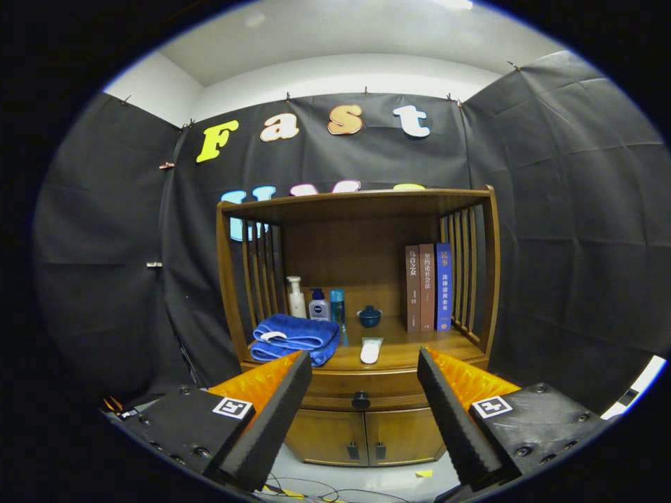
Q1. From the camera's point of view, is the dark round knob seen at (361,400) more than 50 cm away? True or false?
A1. false

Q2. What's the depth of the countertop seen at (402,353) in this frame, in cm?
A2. Around 45.1 cm.

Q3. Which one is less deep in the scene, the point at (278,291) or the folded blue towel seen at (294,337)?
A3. Closer: the folded blue towel seen at (294,337)

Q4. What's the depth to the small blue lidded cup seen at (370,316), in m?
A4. Roughly 0.625 m from the viewpoint.

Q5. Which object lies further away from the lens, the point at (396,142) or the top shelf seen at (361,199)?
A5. The point at (396,142), by depth.

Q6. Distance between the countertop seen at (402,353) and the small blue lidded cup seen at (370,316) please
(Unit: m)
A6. Around 0.188 m, point to point.

